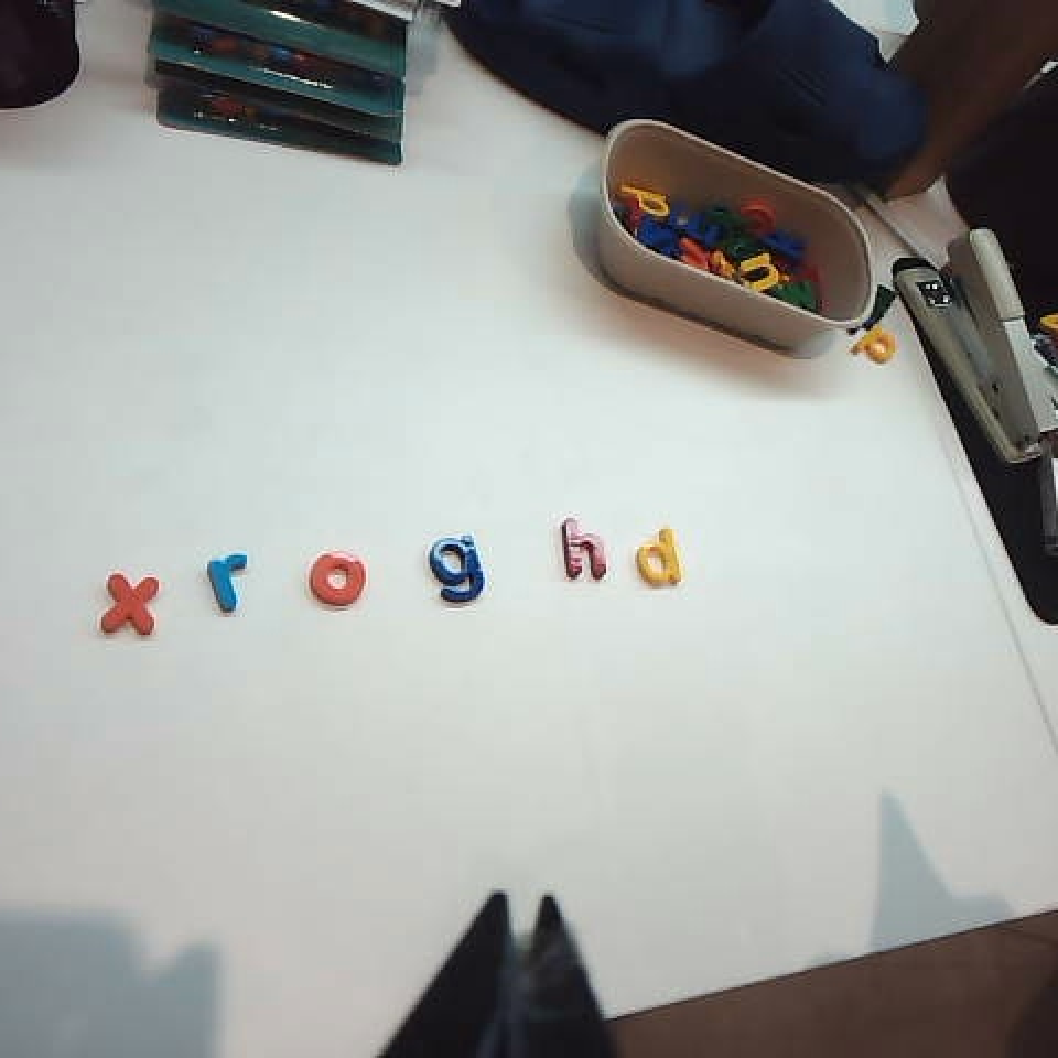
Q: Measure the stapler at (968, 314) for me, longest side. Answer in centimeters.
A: approx. 14.9 centimeters
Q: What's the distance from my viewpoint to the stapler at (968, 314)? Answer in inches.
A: approx. 27.9 inches
